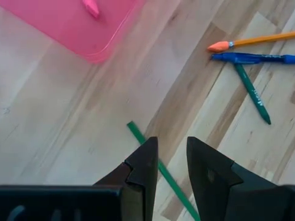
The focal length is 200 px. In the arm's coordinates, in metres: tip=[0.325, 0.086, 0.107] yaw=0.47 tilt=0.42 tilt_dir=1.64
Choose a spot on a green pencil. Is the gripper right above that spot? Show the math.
Green pencil: pixel (164, 173)
Where the gripper would land: (148, 132)
Gap right in the picture ≈ 0.018 m
Gap up in the picture ≈ -0.048 m
Picture right, in the arm's axes = (cos(yaw), sin(yaw)) = (cos(0.47), sin(0.47)) = (0.892, 0.453)
Picture up, in the arm's axes = (-sin(yaw), cos(yaw)) = (-0.453, 0.892)
Move = gap right * picture right + gap up * picture up = 0.018 * (0.892, 0.453) + (-0.048) * (-0.453, 0.892) = (0.038, -0.035) m
Target = tip + move = (0.325, 0.086) + (0.038, -0.035) = (0.363, 0.051) m
Length of the move = sqrt(0.038^2 + (-0.035)^2) = 0.052 m
Lined up (within 0.02 m)? 0.052 >= 0.02, so no
